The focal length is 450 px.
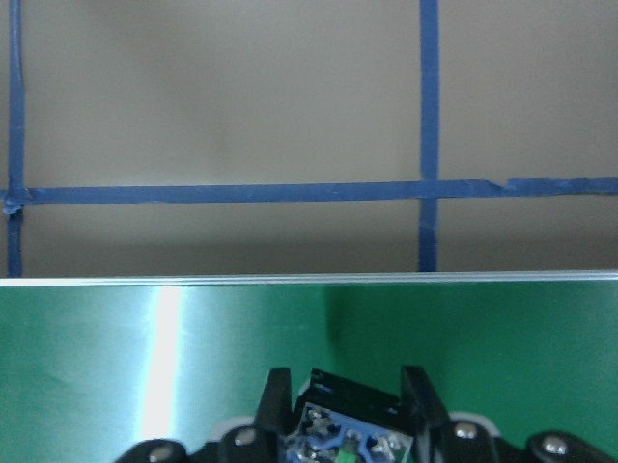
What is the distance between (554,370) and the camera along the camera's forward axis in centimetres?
17.8

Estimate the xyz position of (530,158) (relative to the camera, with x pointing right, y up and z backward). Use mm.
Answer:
(119, 39, -243)

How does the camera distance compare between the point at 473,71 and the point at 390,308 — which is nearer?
the point at 390,308

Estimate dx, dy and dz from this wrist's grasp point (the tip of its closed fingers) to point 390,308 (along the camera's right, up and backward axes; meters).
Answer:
(0.021, 0.026, -0.023)

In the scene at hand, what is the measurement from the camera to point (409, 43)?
0.247 metres

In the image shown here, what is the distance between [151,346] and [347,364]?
0.084 meters

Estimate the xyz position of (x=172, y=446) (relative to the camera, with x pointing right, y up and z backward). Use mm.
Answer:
(-33, -51, -107)

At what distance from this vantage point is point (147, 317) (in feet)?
0.633

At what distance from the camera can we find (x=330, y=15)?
0.251m

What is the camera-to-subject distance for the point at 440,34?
246 millimetres

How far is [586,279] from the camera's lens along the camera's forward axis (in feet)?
0.577

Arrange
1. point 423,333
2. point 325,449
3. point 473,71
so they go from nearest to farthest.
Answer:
point 325,449 → point 423,333 → point 473,71

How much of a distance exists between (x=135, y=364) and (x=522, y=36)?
25.5cm

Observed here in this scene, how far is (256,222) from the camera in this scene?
0.843 feet

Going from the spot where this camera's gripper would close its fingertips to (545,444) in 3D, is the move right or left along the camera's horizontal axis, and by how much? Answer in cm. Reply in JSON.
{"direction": "right", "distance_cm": 4.2}

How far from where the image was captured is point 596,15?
0.238 meters

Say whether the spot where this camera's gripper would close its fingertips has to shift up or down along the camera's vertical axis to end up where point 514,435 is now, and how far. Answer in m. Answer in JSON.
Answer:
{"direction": "down", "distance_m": 0.025}

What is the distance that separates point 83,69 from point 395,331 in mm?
232

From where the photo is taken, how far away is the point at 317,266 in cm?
25.5

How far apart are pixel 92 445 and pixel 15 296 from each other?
0.074 meters

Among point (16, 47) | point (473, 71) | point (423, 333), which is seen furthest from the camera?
point (16, 47)

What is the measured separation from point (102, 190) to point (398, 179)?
0.172 metres

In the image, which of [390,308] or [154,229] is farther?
[154,229]

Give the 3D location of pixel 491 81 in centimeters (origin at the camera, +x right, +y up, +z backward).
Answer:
(9.8, 8.2, -24.4)

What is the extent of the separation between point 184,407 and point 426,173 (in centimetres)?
16.9

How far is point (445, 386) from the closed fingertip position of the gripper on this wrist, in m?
0.049
